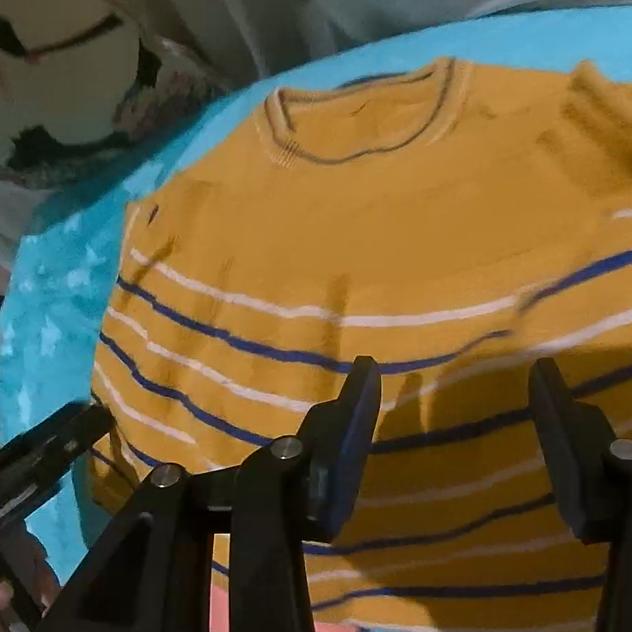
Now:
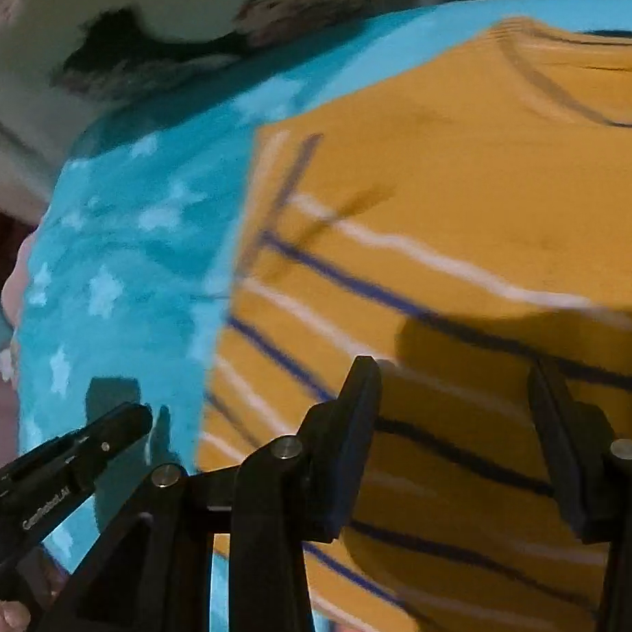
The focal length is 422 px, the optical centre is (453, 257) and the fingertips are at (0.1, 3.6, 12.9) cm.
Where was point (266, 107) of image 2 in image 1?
[142, 186]
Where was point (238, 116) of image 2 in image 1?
[127, 194]
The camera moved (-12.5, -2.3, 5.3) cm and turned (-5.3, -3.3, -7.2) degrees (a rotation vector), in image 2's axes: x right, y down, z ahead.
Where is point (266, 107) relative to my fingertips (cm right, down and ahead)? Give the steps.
Match in image 1: (142, 186)
Lens distortion: too large to triangulate
Estimated depth ~ 25.3 cm
Right of the camera ~ -12.7 cm
Down from the camera ~ -10.1 cm
From the fingertips = (right, down, depth) - fingertips = (-12.7, -10.1, 25.3) - (0.1, 3.6, 12.9) = (-12.8, -13.7, 12.4) cm
Between the fingers? no
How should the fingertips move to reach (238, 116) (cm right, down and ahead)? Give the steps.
Match in image 1: (127, 194)
Lens distortion: too large to triangulate
Estimated depth ~ 25.9 cm
Right of the camera ~ -15.2 cm
Down from the camera ~ -9.9 cm
From the fingertips = (right, down, depth) - fingertips = (-15.2, -9.9, 25.9) - (0.1, 3.6, 12.9) = (-15.3, -13.5, 13.0) cm
Between the fingers? no
